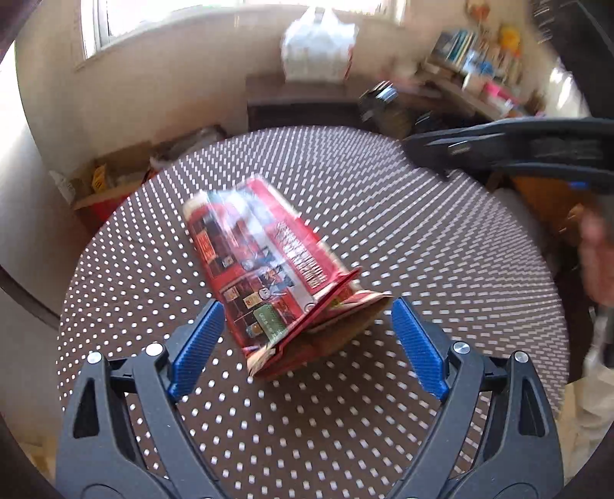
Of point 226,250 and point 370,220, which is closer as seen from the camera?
point 226,250

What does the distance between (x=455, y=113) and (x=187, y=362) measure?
3.351 feet

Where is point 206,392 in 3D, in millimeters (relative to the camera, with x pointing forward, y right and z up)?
(118, -66, -98)

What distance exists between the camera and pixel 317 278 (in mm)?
132

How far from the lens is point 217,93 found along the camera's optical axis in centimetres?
81.0

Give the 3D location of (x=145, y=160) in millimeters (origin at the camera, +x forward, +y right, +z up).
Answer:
(932, -812, 386)

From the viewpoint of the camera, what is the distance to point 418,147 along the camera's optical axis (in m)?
0.10

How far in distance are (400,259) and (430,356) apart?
133 millimetres

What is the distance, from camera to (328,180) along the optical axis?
0.825ft

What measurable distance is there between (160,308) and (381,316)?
0.546 feet

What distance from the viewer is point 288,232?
0.495 ft

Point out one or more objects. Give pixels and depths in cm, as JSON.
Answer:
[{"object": "cluttered shelf", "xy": [480, 77], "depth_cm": 63.3}, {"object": "round dotted table", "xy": [422, 269], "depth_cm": 18.8}, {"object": "long red snack wrapper", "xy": [261, 246], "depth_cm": 14.7}]

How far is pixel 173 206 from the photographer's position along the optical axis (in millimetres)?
216

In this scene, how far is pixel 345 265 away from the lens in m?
0.19

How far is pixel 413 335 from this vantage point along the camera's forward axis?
3.34 inches

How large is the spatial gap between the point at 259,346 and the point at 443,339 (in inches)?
3.74

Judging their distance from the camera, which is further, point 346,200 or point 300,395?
point 346,200
